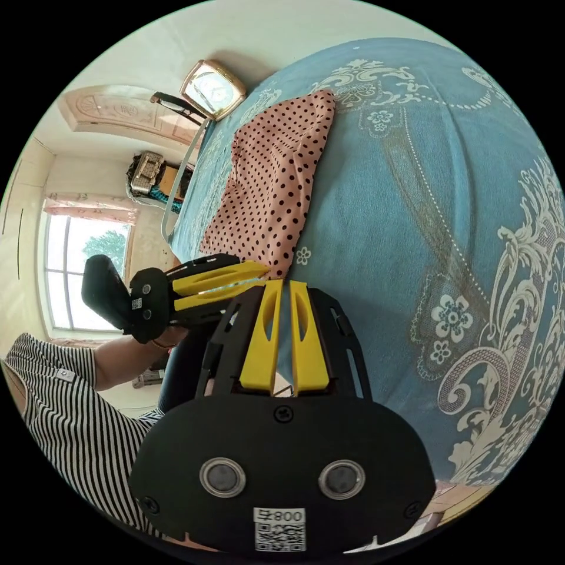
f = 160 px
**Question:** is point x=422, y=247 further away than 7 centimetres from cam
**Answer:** yes

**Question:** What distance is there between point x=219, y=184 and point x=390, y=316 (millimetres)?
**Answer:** around 719 millimetres

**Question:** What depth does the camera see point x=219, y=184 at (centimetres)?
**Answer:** around 57 centimetres

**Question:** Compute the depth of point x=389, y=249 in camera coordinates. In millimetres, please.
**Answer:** around 169 millimetres

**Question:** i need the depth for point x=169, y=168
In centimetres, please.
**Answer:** around 196 centimetres

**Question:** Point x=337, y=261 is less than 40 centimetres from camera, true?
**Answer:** yes

